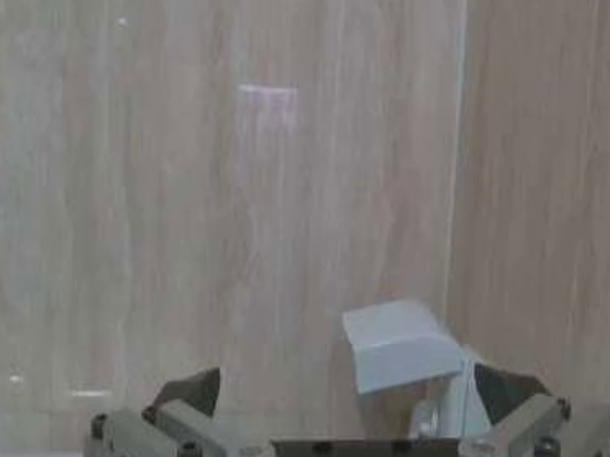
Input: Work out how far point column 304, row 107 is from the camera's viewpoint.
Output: 0.645 meters
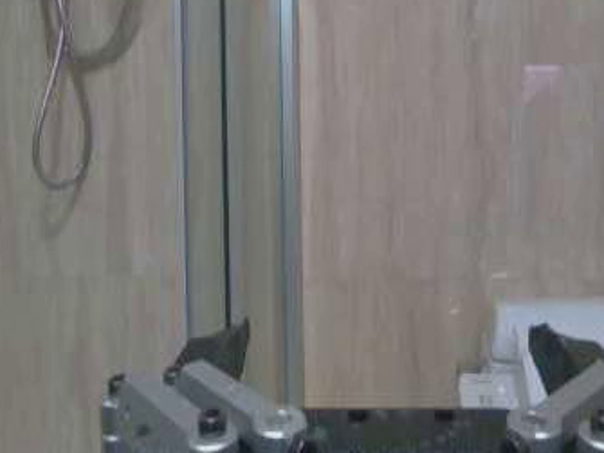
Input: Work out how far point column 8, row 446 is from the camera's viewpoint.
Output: 1.379 meters
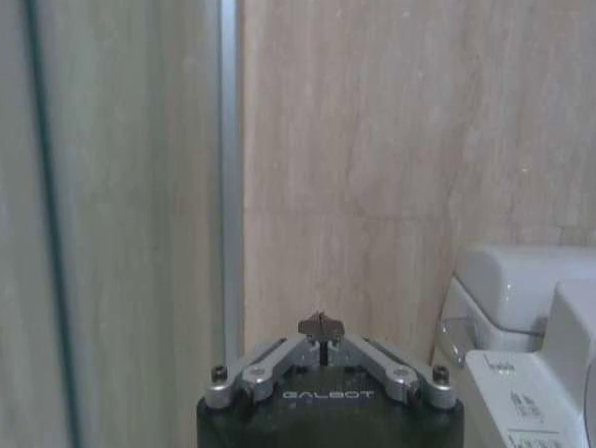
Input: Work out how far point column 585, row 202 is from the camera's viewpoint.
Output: 0.565 meters
